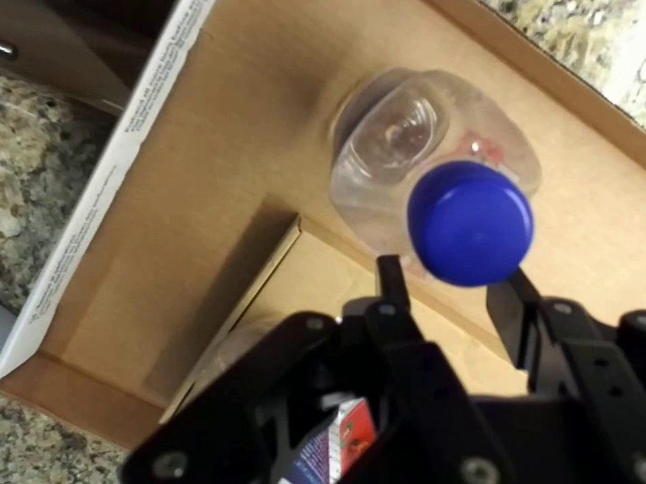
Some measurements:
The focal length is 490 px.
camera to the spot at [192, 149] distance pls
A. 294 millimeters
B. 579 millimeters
A.

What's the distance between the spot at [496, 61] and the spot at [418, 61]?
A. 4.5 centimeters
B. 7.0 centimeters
A.

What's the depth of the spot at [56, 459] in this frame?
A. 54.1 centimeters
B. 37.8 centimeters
B.

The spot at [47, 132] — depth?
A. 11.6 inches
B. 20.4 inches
A.

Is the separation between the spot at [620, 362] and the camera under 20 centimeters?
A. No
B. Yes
B.

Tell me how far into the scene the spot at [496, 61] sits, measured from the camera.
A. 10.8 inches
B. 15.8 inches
A.

